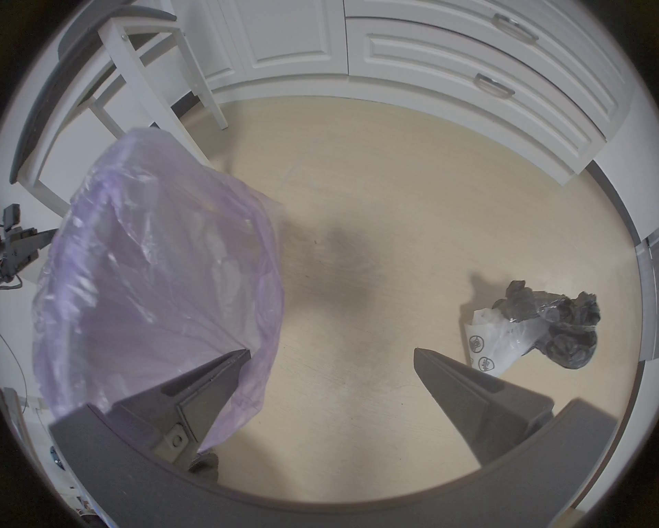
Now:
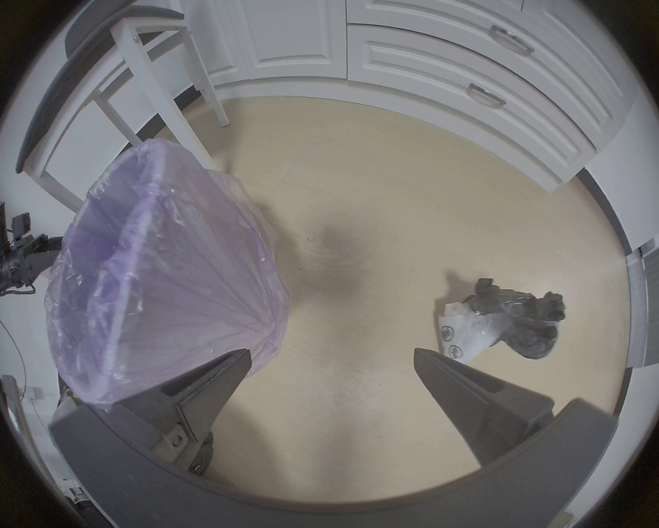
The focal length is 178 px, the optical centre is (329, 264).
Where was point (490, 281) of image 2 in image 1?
[522, 283]
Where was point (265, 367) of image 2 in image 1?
[272, 388]
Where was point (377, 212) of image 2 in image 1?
[391, 210]
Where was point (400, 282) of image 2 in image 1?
[421, 288]
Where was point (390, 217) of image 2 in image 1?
[405, 215]
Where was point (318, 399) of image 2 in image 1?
[332, 422]
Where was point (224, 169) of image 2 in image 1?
[223, 170]
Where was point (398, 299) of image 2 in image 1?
[420, 308]
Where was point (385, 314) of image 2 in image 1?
[407, 324]
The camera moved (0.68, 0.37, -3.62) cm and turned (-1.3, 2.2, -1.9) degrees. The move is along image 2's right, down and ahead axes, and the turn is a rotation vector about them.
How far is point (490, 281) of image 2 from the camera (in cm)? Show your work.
Same point in image 1: (522, 283)
Lens distortion: too large to triangulate
Depth ~ 19.8 cm
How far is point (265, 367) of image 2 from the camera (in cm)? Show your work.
Same point in image 1: (272, 388)
Lens distortion: too large to triangulate
Depth ~ 26.0 cm
